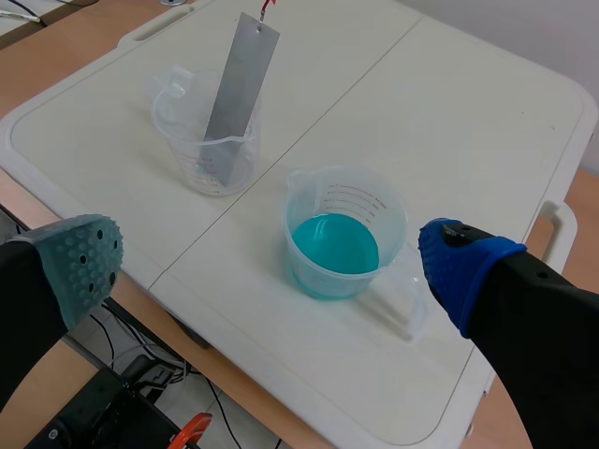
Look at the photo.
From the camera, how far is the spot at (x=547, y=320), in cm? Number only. 6.9
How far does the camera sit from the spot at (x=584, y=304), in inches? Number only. 2.4
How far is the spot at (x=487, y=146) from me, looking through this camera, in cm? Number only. 44.7
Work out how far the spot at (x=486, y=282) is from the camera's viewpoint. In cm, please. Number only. 8.7
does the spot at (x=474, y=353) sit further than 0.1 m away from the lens Yes
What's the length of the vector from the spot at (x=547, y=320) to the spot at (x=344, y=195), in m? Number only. 0.252
